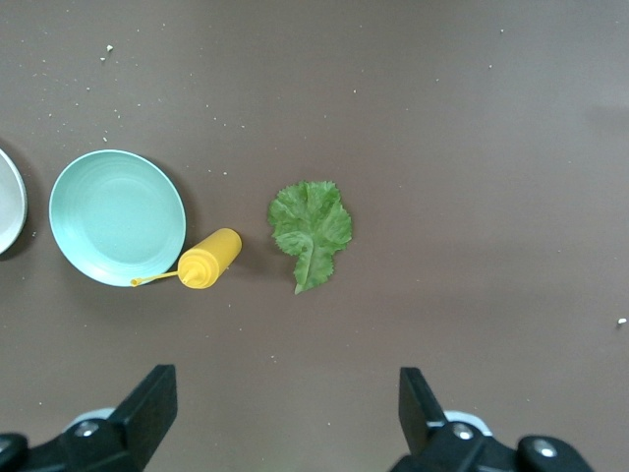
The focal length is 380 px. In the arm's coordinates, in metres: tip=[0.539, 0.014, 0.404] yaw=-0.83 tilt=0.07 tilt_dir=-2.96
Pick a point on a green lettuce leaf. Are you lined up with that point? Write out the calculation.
Green lettuce leaf: pixel (309, 218)
Going straight down, the gripper lands at: (316, 232)
Gap right in the image ≈ -0.011 m
Gap up in the image ≈ 0.019 m
Image right, in the arm's axes = (cos(yaw), sin(yaw)) = (cos(-0.83), sin(-0.83)) = (0.675, -0.738)
Image up, in the arm's axes = (-sin(yaw), cos(yaw)) = (0.738, 0.675)
Move = gap right * image right + gap up * image up = -0.011 * (0.675, -0.738) + 0.019 * (0.738, 0.675) = (0.007, 0.021) m
New position = tip + move = (0.539, 0.014) + (0.007, 0.021) = (0.546, 0.035) m
Distance to move = sqrt(0.007^2 + 0.021^2) = 0.022 m
Lined up (within 0.02 m)? 0.022 >= 0.02, so no
